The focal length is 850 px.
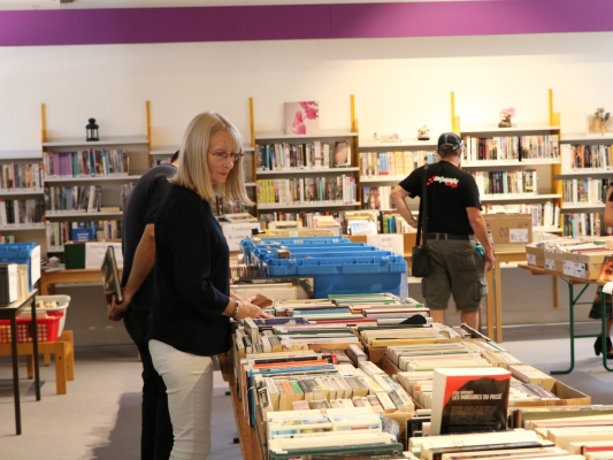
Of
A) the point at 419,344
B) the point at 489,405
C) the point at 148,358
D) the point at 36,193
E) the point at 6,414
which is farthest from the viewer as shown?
the point at 36,193

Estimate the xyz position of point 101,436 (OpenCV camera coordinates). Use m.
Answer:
(-1.19, 1.20, 4.91)

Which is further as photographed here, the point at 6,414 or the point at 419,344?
the point at 6,414

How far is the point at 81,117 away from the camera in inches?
324

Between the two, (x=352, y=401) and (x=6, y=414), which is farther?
(x=6, y=414)

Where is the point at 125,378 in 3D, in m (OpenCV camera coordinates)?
(-1.38, 1.14, 6.48)

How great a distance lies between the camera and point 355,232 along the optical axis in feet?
24.1

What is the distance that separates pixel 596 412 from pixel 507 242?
5.49 meters

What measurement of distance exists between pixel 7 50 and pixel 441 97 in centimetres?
426

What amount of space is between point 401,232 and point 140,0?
3381 mm

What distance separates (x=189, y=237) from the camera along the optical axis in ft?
8.54

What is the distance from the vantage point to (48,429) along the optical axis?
201 inches

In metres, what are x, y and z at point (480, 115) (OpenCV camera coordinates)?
(1.75, -1.15, 8.55)

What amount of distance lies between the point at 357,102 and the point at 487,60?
139 cm

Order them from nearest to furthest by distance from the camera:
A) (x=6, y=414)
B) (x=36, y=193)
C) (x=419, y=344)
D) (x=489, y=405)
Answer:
(x=489, y=405) < (x=419, y=344) < (x=6, y=414) < (x=36, y=193)

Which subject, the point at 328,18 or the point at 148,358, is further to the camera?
the point at 328,18

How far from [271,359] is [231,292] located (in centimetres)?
113

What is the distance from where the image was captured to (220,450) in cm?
456

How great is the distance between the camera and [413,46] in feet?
27.9

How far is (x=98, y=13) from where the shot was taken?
8.22 m

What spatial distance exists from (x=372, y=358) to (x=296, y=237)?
291 cm

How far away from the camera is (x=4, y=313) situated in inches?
190

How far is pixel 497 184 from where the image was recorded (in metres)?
8.44
